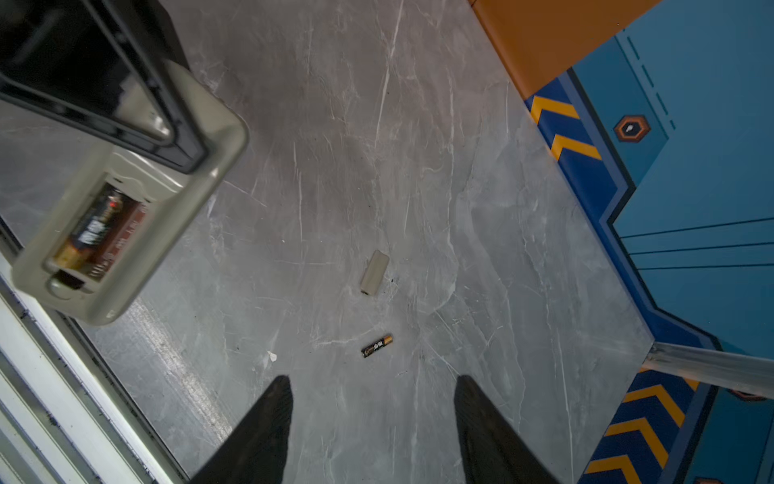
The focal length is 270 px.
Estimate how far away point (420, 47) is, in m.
0.457
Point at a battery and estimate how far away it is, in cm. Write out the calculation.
Location: (377, 345)
Endpoints: (362, 354), (392, 337)
Size in the image = √((392 − 362)² + (354 − 337)²) = 34 px
Real size ≈ 4.4 cm
Distance = focal length × real size / size in the image = 270 × 4.4 / 34 = 34.9 cm
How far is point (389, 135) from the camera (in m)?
0.413
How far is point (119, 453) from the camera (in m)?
0.265
